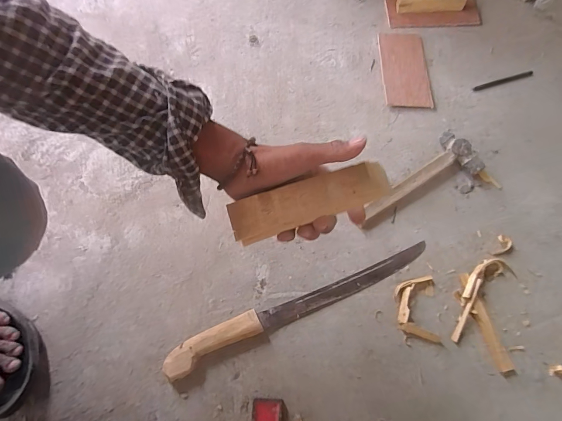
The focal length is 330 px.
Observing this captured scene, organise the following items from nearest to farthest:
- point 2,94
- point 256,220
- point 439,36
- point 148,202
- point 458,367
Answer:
point 2,94, point 256,220, point 458,367, point 148,202, point 439,36

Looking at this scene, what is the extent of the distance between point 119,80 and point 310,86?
49.5cm

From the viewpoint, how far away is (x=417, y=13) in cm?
74.3

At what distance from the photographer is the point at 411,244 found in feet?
1.837

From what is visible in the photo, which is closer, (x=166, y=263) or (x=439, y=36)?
(x=166, y=263)

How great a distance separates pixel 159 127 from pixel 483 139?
0.614m

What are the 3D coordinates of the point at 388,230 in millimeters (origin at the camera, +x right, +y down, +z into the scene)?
(185, 34, 569)

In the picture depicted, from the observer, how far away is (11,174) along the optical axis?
250 mm

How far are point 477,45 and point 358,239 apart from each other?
21.01 inches

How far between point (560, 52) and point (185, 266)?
87.9 centimetres

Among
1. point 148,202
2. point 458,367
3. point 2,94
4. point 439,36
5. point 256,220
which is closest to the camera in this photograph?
point 2,94

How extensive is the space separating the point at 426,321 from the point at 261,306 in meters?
0.257

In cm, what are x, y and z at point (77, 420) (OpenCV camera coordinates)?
(-28.7, 29.7, 46.7)

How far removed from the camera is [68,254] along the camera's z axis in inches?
21.91

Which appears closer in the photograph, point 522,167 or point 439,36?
point 522,167

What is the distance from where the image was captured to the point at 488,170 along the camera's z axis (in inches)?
23.86

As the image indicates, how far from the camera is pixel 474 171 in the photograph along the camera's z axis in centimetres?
58.5

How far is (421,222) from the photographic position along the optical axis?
0.576 m

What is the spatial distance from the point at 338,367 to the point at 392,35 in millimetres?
690

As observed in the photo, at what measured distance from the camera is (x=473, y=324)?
51.4 centimetres

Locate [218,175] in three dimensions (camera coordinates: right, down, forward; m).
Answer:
(-0.061, -0.034, 0.322)

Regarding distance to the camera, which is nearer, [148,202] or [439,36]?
[148,202]

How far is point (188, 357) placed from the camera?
18.55 inches
